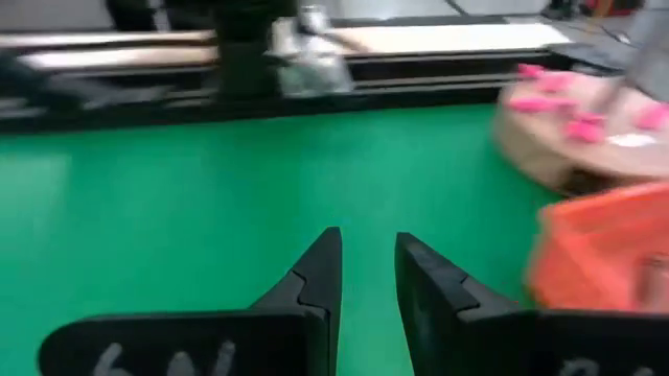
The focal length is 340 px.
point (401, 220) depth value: 21.9 cm
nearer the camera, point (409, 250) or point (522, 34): Point (409, 250)
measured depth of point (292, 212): 21.8 cm
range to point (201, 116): 27.9 cm
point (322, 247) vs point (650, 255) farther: Point (650, 255)
